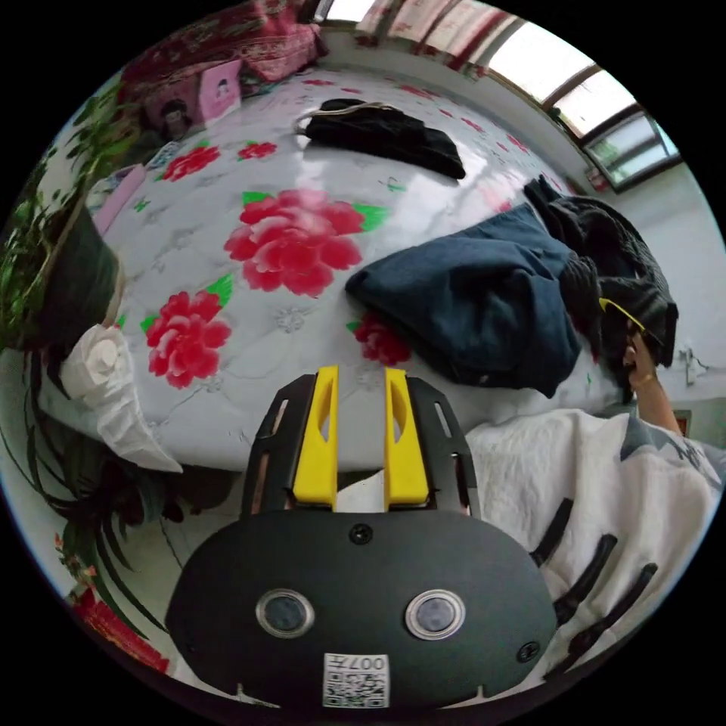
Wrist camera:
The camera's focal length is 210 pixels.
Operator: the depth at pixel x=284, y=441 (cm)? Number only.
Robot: 7.6
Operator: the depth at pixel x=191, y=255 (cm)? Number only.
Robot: 19.0
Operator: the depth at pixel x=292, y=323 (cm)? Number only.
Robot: 21.6
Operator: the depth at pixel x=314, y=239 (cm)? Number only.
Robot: 23.0
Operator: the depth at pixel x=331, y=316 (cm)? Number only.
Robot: 22.7
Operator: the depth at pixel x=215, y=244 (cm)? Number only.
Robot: 19.9
